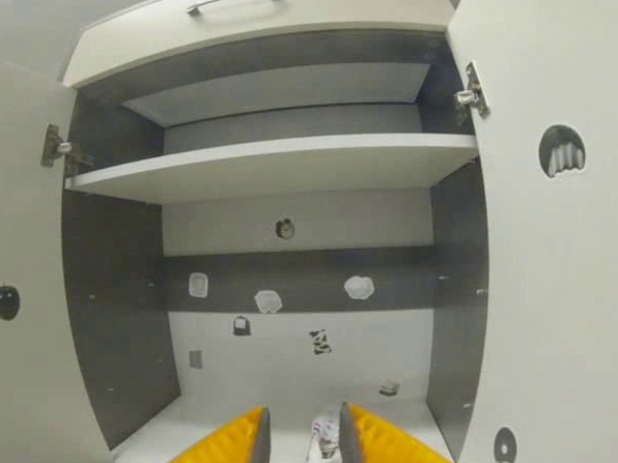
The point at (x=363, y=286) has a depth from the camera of 570 mm.
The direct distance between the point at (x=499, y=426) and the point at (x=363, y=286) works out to 380 mm.
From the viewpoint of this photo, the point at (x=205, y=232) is 610 mm away.
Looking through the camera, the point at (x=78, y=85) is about 349 mm away.
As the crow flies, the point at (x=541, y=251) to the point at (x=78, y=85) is 575 mm.
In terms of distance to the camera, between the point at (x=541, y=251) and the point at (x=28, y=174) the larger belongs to the point at (x=28, y=174).
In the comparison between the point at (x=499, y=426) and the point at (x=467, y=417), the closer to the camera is the point at (x=499, y=426).
